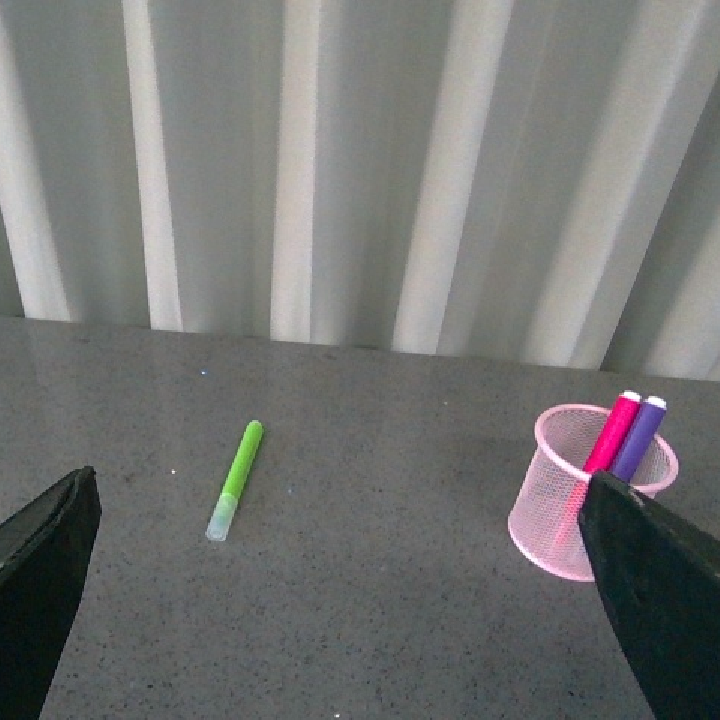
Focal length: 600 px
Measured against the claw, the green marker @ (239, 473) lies left.
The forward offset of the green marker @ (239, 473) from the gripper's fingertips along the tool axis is 30.3 cm.
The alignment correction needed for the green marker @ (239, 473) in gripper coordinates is 4.2 cm to the left and 24.8 cm down.
